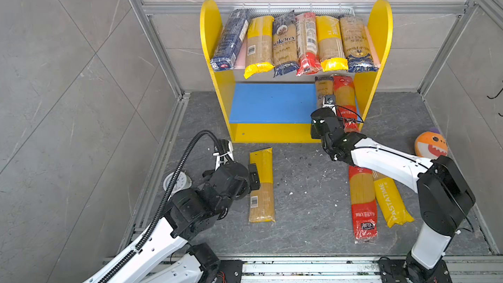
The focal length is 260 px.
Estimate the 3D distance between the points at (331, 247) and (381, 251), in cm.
15.8
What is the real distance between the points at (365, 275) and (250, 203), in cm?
41.5
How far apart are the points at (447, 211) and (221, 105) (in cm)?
69.0
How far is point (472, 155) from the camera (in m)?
0.966
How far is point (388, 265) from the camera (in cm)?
76.0
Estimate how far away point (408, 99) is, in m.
1.213
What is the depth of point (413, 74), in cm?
120.6
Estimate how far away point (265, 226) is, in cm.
84.1
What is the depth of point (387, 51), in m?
0.702
